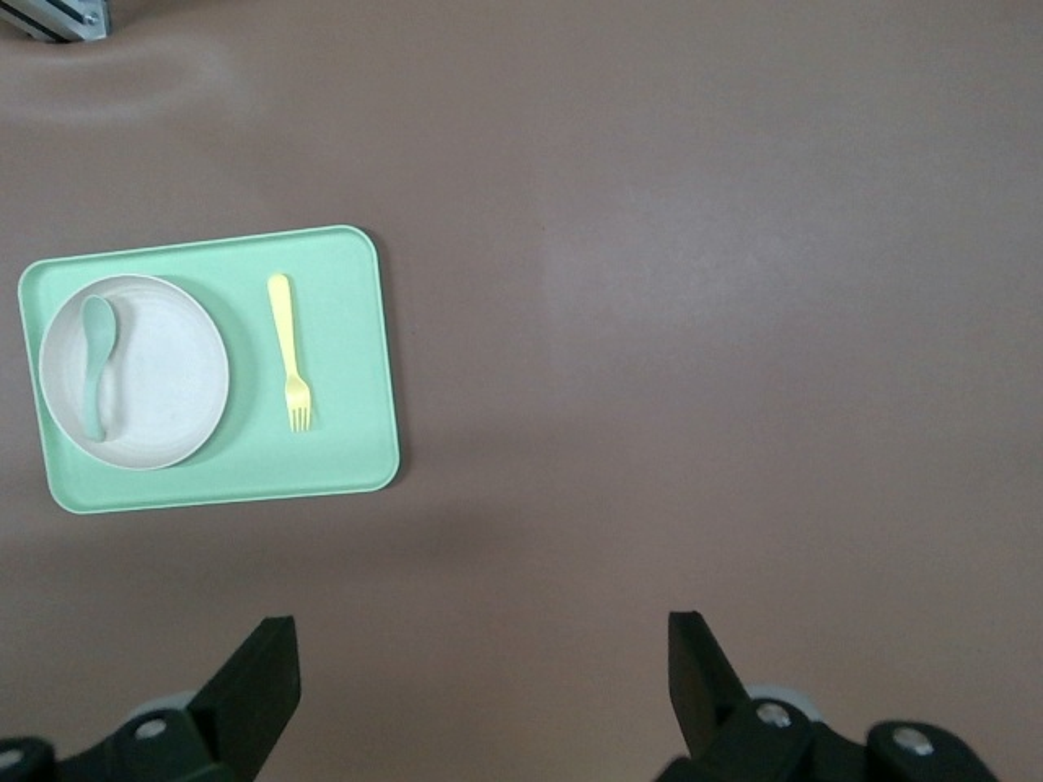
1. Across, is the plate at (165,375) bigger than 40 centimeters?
no
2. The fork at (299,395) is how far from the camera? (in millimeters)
Somewhere near 635 millimeters.
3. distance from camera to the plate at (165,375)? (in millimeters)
642 millimeters from the camera.
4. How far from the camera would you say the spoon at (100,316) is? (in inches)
About 25 inches from the camera.
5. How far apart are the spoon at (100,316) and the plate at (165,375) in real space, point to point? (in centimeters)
~8 centimeters
